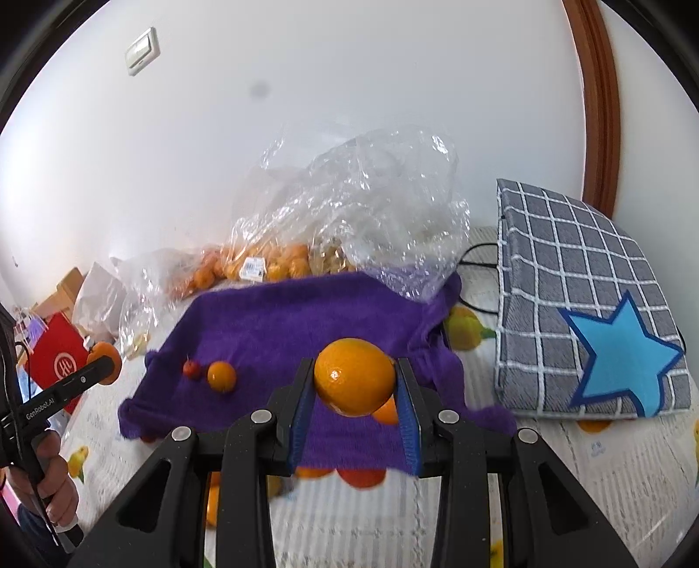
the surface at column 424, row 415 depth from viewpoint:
78 mm.
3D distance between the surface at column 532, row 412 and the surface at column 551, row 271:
166 mm.
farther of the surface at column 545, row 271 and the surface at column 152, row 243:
The surface at column 152, row 243.
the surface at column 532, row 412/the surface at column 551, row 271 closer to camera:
The surface at column 532, row 412.
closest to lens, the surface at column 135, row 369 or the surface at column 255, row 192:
The surface at column 135, row 369.
